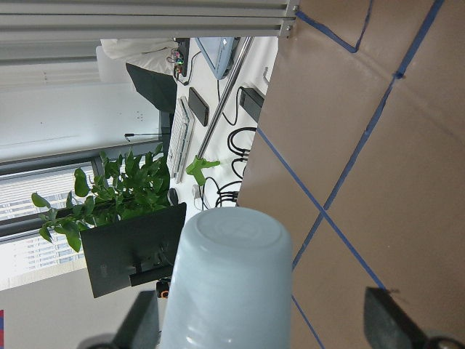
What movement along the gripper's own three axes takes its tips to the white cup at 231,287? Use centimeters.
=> 1.3 to the left, then 0.9 up, then 0.9 back
